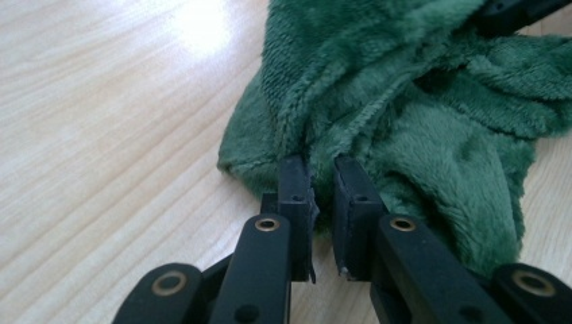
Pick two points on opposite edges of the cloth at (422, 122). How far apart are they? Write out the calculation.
Real size ≈ 12.1 cm
Edges: (260, 66), (532, 160)
Apparent size = √((532 − 260)² + (160 − 66)²) = 288 px
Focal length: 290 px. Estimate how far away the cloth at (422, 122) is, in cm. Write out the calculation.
Depth = focal length × real size ÷ apparent size = 290 × 12.1 ÷ 288 = 12.2 cm
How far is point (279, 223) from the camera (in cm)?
7.2
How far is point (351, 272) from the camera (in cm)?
8.1
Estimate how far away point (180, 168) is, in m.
0.136
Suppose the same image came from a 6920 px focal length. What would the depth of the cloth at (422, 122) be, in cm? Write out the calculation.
Depth = focal length × real size ÷ apparent size = 6920 × 12.1 ÷ 288 = 290.7 cm
